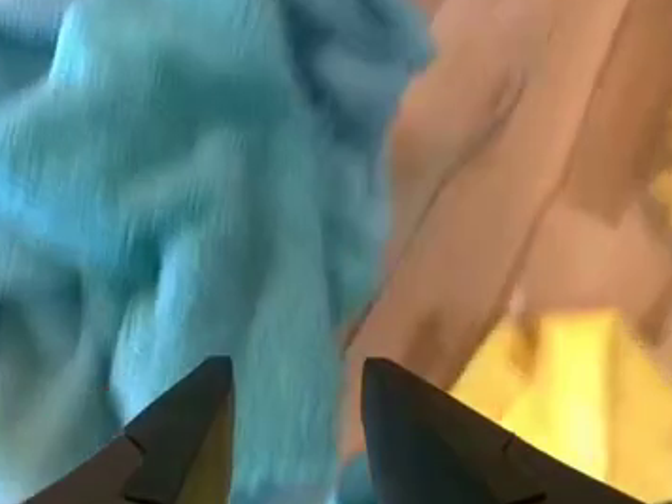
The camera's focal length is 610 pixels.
Which half of the picture (right or left) would you mask so that the part of the yellow cloth at 571,387 disappears?
Right
Where, left or right, would the yellow cloth at 571,387 be in a left-right mirrored copy of the picture?
Left
